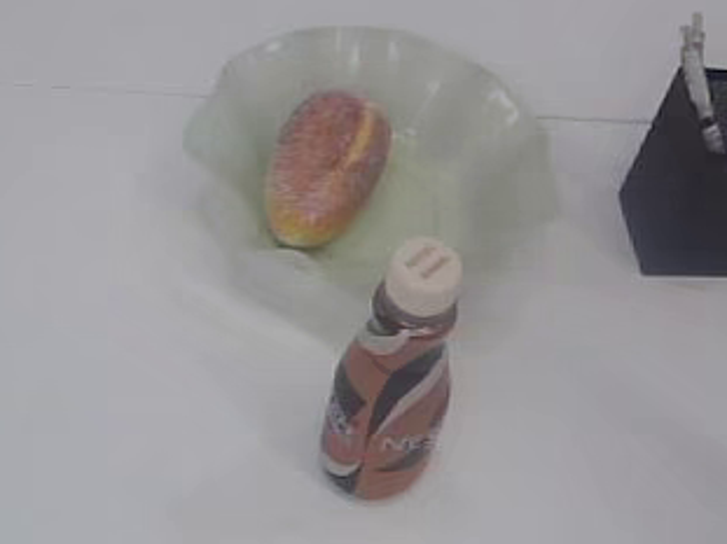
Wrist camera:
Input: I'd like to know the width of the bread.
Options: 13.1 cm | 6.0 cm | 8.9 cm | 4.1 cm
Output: 6.0 cm
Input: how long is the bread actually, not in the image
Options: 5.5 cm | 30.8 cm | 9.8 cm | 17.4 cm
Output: 9.8 cm
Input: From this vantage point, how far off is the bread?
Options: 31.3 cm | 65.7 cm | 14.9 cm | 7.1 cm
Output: 65.7 cm
